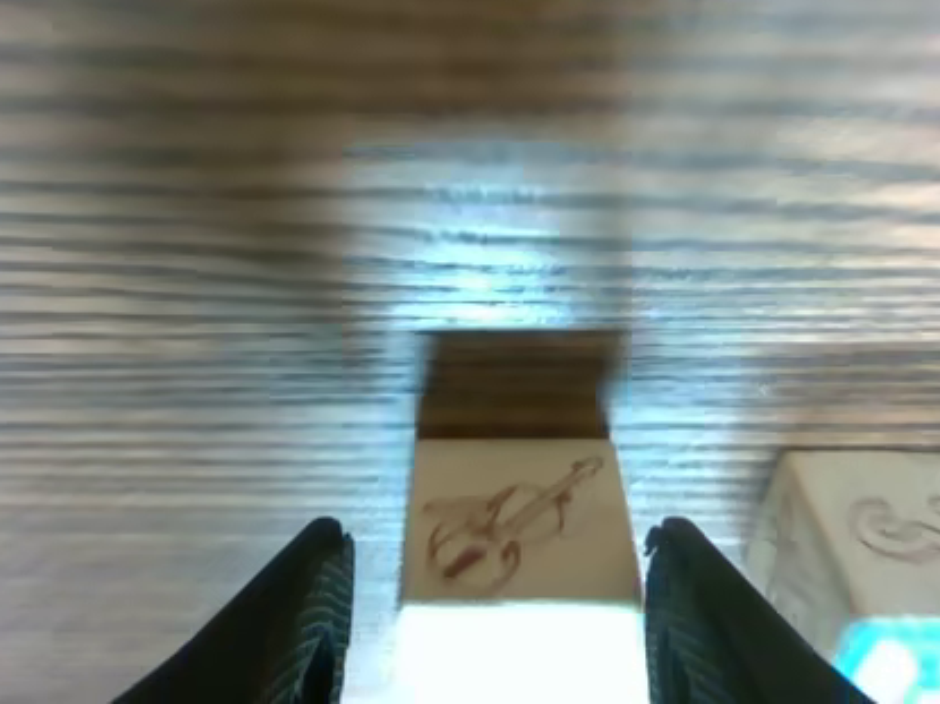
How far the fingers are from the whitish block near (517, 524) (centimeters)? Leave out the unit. 0.7
